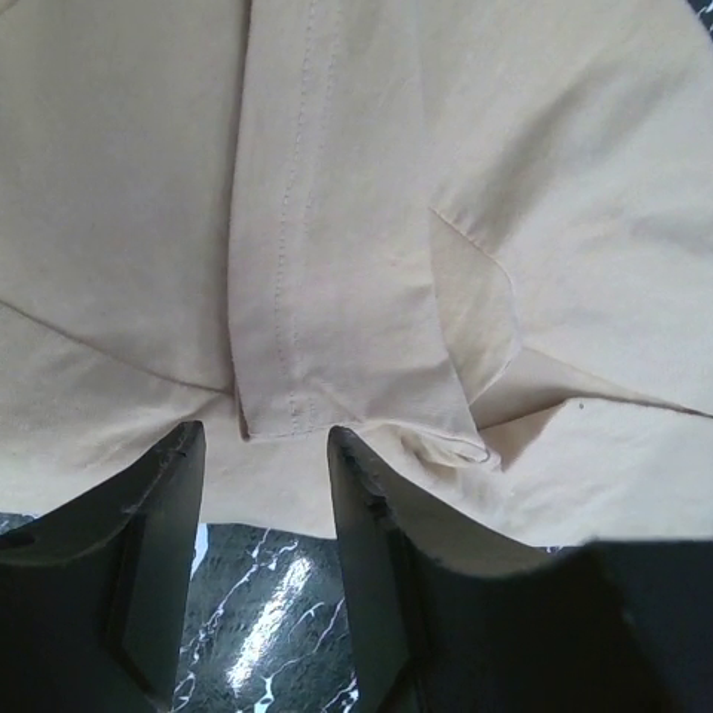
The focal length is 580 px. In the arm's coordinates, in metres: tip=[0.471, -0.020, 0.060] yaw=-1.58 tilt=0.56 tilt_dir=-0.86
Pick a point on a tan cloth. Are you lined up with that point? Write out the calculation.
Tan cloth: at (407, 222)
Spot straight below the gripper: (207, 362)
Gap right in the image ≈ 0.068 m
Gap up in the image ≈ 0.039 m
Image right, in the arm's axes = (cos(yaw), sin(yaw)) = (cos(-1.58), sin(-1.58)) = (-0.009, -1.000)
Image up, in the arm's axes = (-sin(yaw), cos(yaw)) = (1.000, -0.009)
Move = gap right * image right + gap up * image up = 0.068 * (-0.009, -1.000) + 0.039 * (1.000, -0.009) = (0.038, -0.068) m
Target = tip + move = (0.471, -0.020) + (0.038, -0.068) = (0.509, -0.088) m
Distance to move = sqrt(0.038^2 + (-0.068)^2) = 0.078 m
Lined up (within 0.02 m)? 0.078 >= 0.02, so no
